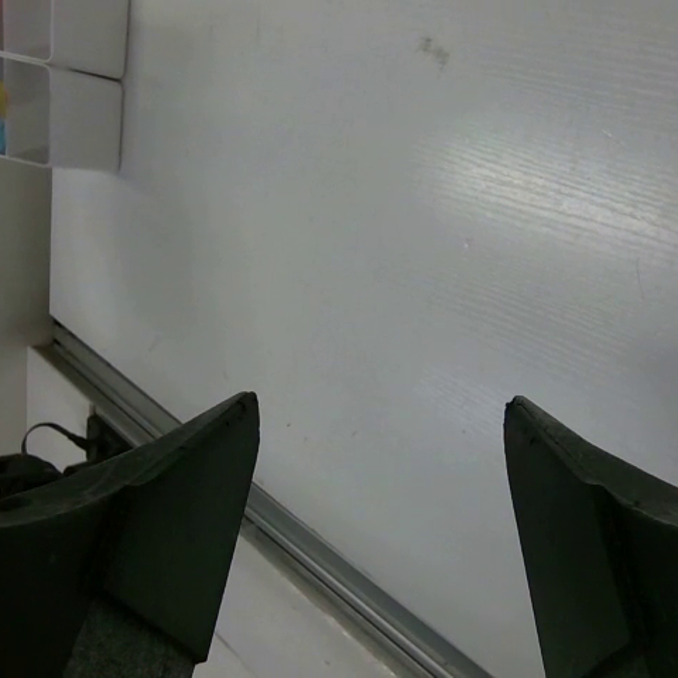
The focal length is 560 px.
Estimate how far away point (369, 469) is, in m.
0.427
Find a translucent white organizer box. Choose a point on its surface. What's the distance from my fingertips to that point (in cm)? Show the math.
Where the fingertips would meet: at (379, 406), depth ≈ 14.9 cm
Translucent white organizer box: at (64, 120), depth ≈ 53.3 cm
Ahead = object depth − fingertip depth = 53.3 − 14.9 = 38.4 cm
Right of the fingertips ≈ -32.1 cm
Down from the fingertips ≈ -22.7 cm
Straight-line distance = √(ahead² + right² + down²) = √(38.4² + (-32.1)² + (-22.7)²) = 55.0 cm
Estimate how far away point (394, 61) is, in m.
0.365
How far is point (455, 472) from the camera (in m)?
0.379
